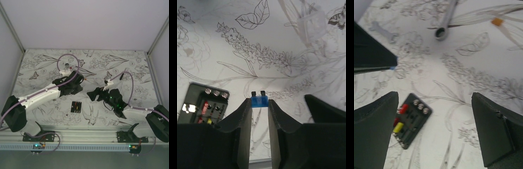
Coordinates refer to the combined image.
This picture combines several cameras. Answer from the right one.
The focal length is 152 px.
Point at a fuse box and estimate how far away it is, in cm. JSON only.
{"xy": [410, 119], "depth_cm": 26.9}
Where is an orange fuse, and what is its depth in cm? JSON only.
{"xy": [496, 21], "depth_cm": 28.1}
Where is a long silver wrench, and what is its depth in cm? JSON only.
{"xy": [450, 11], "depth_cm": 35.1}
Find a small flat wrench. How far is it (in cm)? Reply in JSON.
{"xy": [383, 31], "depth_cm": 47.7}
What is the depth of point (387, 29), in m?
0.476
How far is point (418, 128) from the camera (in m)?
0.266
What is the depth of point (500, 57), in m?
0.252
